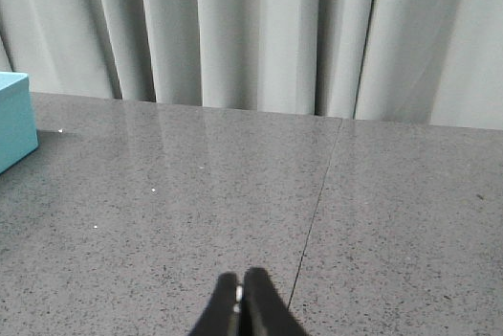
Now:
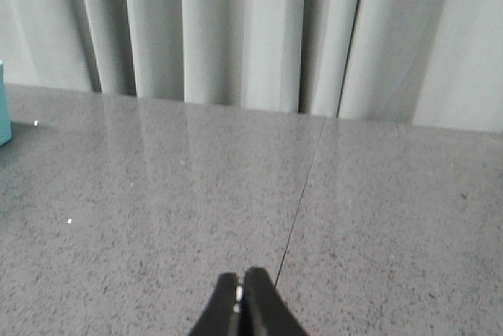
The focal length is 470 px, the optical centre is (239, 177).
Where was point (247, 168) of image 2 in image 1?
[264, 172]
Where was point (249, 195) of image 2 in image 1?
[267, 199]
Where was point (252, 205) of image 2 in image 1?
[270, 208]
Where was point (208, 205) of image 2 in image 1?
[228, 209]
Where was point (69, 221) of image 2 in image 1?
[95, 227]
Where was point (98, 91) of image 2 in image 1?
[119, 98]
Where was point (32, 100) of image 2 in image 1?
[57, 107]
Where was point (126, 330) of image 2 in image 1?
[153, 332]
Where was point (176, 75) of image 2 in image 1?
[194, 79]
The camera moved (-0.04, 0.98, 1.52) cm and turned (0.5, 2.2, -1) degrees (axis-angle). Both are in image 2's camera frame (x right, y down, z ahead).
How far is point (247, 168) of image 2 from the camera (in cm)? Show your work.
Same point in image 1: (264, 172)
Lens distortion: small
With the camera's turn undone = (264, 172) rotated by (-0.5, -2.2, 1) degrees = (246, 176)
Parallax in y = 176 - 168 = 8 px, too small to triangulate
Depth ≈ 56.2 cm
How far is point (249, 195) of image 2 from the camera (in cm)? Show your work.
Same point in image 1: (267, 199)
Lens distortion: small
With the camera's turn undone = (267, 199) rotated by (-0.5, -2.2, 1) degrees = (249, 203)
Parallax in y = 203 - 195 = 8 px, too small to triangulate
Depth ≈ 51.0 cm
